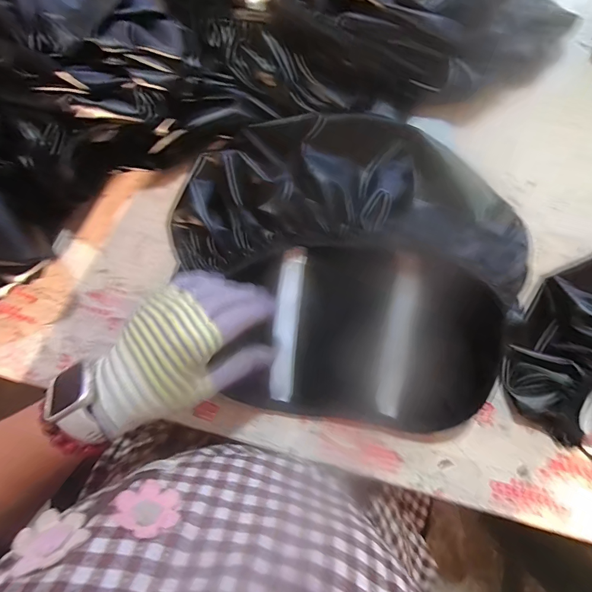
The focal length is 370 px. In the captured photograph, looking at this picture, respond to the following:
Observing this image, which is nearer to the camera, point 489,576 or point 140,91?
point 140,91

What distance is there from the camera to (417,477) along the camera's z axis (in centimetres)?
36.7

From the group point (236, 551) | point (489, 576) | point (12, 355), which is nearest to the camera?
point (236, 551)

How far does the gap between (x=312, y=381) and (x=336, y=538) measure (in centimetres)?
16.0

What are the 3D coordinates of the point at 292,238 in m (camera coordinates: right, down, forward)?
(-0.004, -0.063, 0.400)

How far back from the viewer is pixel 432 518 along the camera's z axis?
106.3 centimetres

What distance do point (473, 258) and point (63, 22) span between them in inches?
18.59

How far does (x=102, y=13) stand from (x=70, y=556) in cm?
47.7

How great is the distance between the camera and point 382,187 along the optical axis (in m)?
0.41

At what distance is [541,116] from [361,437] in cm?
45.4

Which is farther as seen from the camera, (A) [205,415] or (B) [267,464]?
(A) [205,415]

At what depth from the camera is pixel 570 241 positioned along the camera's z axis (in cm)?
43.7

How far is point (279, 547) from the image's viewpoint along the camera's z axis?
0.768ft

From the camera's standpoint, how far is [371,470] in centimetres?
36.6

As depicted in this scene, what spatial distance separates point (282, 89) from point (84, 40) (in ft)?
0.68

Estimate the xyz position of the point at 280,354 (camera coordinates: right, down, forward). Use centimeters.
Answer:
(-1.6, 6.2, 39.3)

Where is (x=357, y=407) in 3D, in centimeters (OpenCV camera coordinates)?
(6.4, 11.5, 38.3)

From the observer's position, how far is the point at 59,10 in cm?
38.4

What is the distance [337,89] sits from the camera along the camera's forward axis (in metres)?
0.44

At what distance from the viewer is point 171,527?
0.23 m

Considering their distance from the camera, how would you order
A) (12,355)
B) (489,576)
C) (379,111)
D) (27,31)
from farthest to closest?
(489,576)
(379,111)
(12,355)
(27,31)

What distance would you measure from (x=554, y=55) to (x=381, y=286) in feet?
1.24

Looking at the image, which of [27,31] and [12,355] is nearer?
[27,31]
